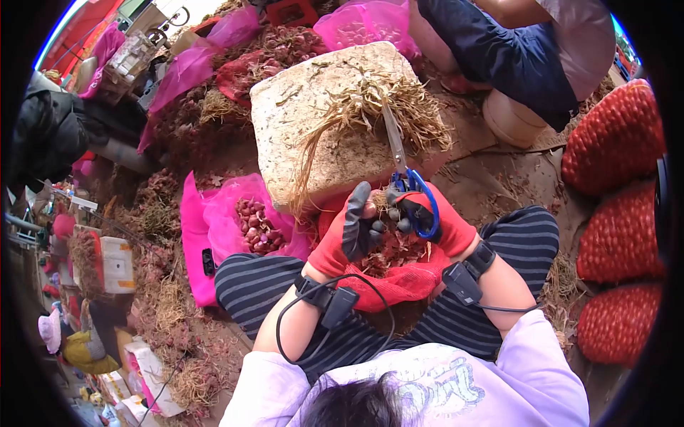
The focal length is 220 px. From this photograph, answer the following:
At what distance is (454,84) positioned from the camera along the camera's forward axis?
2.557ft

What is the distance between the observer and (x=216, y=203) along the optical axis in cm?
64.0

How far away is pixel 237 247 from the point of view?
25.46 inches

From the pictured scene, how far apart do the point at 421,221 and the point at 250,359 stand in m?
0.34

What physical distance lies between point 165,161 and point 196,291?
888 mm

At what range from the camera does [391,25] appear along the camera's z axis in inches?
26.92

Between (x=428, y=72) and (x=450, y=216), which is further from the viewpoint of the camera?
(x=428, y=72)

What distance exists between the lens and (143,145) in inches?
33.83

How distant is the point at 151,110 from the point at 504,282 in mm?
1602

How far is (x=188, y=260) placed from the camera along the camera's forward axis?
777 mm

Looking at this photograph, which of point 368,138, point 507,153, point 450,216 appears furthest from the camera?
point 507,153

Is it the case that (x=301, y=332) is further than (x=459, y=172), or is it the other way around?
(x=459, y=172)

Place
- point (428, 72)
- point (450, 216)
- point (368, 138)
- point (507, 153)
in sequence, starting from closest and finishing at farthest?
1. point (450, 216)
2. point (368, 138)
3. point (507, 153)
4. point (428, 72)

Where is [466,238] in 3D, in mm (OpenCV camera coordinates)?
(181, 42, 271)

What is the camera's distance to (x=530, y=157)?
27.92 inches

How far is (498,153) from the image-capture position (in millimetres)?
725

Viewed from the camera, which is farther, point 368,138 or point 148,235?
point 148,235

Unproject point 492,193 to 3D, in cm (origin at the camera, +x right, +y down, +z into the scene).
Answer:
(59.9, -6.3, 70.0)

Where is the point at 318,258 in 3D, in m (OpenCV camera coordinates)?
(-0.031, 0.073, 0.320)

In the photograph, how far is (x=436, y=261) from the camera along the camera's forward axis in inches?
17.99

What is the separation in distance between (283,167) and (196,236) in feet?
1.97

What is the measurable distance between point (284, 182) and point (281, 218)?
6.79 inches

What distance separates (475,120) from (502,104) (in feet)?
0.52
